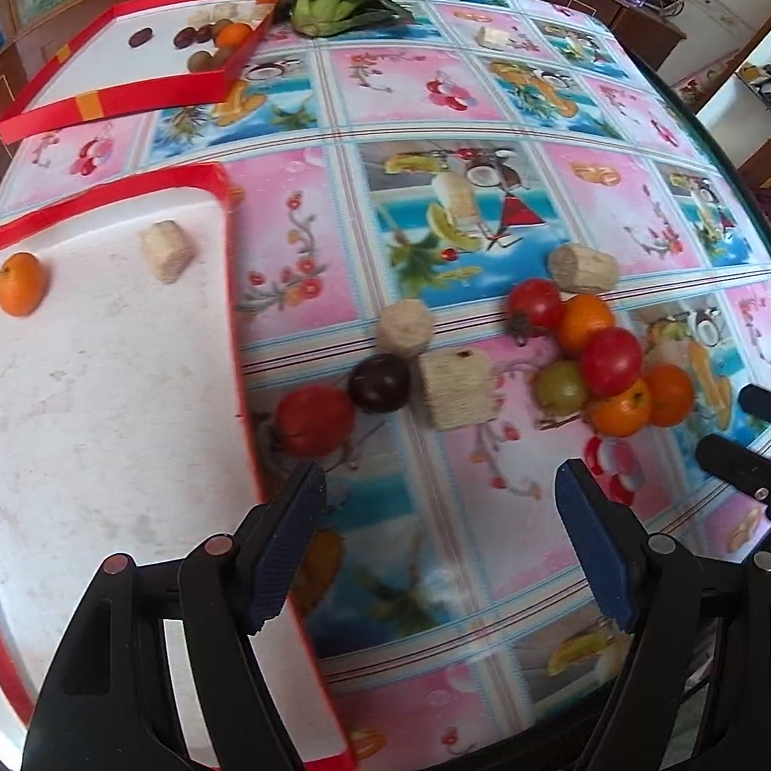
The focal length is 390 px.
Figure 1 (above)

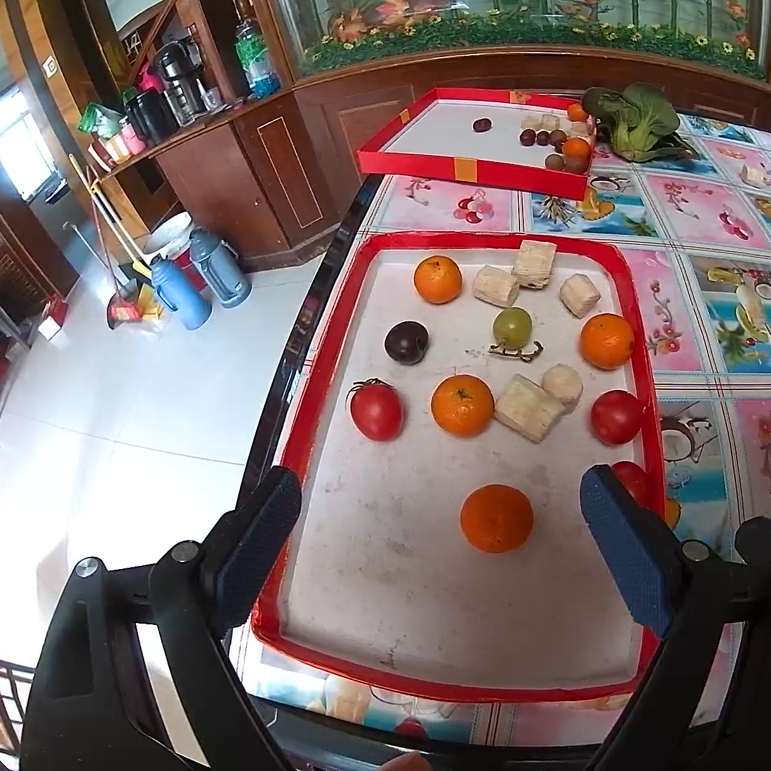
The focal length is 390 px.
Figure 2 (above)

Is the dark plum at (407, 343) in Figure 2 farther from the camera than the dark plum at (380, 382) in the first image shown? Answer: Yes.
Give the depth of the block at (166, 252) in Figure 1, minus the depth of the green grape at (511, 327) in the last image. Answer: -4.0 inches.
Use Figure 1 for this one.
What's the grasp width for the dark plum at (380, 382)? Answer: Approximately 1.1 inches.
